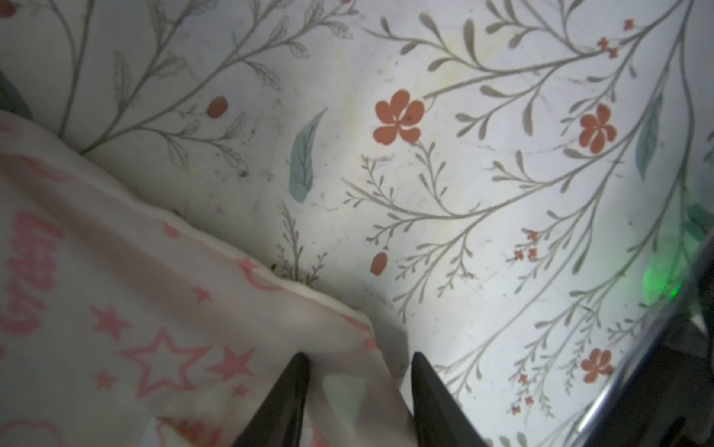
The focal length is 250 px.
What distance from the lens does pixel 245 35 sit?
8.4cm

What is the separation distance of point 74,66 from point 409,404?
16.7 cm

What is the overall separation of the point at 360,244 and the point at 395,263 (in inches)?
0.60

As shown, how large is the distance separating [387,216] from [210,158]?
66 millimetres

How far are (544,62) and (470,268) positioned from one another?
7.6 cm

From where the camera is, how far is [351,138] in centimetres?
9.1

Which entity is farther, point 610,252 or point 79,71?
point 610,252

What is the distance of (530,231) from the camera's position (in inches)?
3.91

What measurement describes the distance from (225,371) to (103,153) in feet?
0.270

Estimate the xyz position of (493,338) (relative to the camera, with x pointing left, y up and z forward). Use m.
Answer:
(-0.057, -0.045, 0.104)

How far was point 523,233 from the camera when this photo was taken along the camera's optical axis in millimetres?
99

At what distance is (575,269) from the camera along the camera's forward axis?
102 millimetres

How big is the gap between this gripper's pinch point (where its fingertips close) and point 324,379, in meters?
0.013

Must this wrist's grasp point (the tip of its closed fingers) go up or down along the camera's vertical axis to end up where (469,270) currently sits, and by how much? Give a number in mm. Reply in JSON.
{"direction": "up", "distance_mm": 33}

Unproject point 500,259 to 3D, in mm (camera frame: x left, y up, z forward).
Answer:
(-57, -14, 100)

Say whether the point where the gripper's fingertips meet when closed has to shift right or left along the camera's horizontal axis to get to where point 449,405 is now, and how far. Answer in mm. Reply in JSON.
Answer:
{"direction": "right", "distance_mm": 25}

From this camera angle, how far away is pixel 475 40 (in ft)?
0.294

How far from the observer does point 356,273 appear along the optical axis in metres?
0.097

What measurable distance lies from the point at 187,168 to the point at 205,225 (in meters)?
0.019

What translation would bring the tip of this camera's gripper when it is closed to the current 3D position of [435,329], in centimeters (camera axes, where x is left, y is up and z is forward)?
(-3.2, 1.0, 0.6)

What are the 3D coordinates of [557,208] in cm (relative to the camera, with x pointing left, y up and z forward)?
(-8.0, 0.5, 9.9)

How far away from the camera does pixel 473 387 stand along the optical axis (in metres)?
0.106

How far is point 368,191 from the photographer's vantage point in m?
0.093
